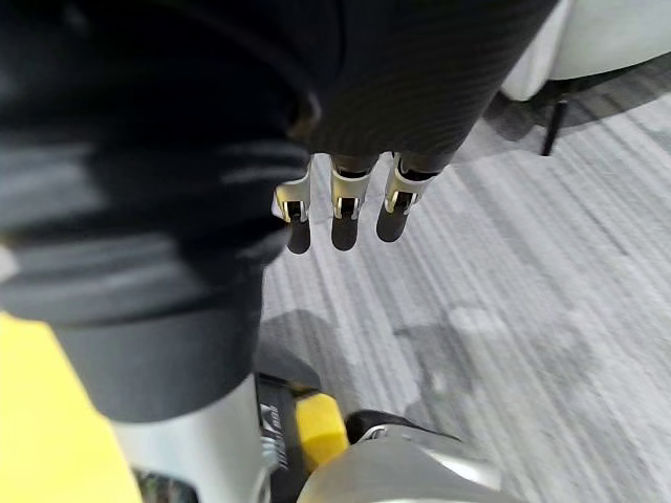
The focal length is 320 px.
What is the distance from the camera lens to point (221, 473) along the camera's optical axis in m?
0.061

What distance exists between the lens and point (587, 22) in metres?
0.380

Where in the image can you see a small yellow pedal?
(318, 427)

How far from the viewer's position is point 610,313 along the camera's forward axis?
48.3cm

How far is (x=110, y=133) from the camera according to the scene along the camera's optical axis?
0.128 ft

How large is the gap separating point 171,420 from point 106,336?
19 mm

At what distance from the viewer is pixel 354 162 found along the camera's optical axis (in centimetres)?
10.8

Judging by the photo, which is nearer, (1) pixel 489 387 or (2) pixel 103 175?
(2) pixel 103 175

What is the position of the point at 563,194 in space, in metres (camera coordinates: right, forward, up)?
(0.430, 0.572, 0.128)

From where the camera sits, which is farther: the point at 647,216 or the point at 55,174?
the point at 647,216

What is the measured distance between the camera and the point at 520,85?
1.718 feet

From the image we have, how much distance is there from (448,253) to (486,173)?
0.626 ft

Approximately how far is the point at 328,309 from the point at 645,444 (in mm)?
500

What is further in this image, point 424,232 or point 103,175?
point 424,232

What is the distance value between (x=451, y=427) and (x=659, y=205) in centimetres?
50.2

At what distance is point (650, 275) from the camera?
484mm

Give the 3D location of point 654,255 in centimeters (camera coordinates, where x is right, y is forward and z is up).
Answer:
(51.8, 49.1, 1.5)

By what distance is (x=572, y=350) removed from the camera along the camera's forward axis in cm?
48.1
